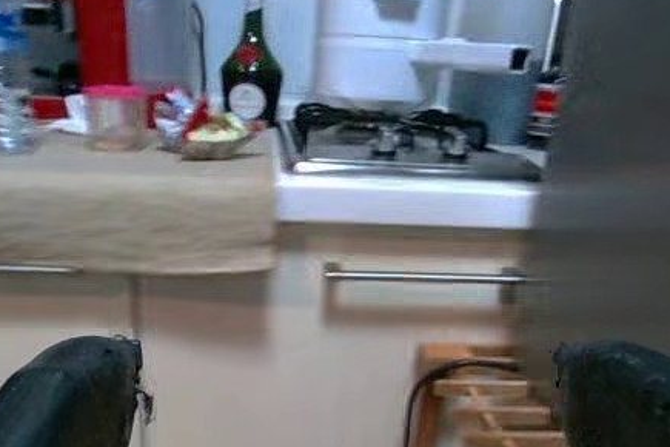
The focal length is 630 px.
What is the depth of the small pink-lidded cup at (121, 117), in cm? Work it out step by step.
Real size ≈ 6.2 cm
Opposite edges: (88, 117), (147, 117)
Size in pixels = 147 - 88 = 59 px
Distance from the camera = focal length * real size / size in pixels = 630 * 6.2 / 59 = 66.2 cm
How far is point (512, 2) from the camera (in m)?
0.890
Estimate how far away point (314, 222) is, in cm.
58.7
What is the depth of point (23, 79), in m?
0.629
